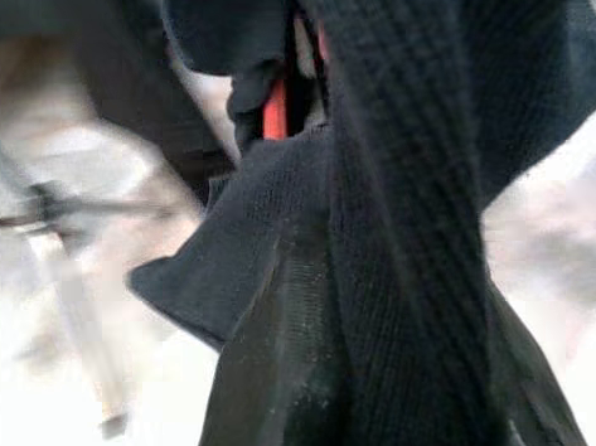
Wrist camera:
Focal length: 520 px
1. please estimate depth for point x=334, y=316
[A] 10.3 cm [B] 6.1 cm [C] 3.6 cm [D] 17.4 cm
[B] 6.1 cm
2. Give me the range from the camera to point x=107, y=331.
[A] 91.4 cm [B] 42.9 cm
[A] 91.4 cm
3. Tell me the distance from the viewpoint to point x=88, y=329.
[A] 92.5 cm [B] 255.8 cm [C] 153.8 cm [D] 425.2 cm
[A] 92.5 cm
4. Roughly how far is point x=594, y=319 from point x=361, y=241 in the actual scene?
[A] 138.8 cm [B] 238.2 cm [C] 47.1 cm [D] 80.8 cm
[D] 80.8 cm
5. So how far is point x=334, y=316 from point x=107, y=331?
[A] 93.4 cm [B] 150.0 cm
[A] 93.4 cm
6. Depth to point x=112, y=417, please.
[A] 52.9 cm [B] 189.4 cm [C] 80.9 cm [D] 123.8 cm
[C] 80.9 cm
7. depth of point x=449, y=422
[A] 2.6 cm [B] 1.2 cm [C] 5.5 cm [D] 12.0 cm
[C] 5.5 cm
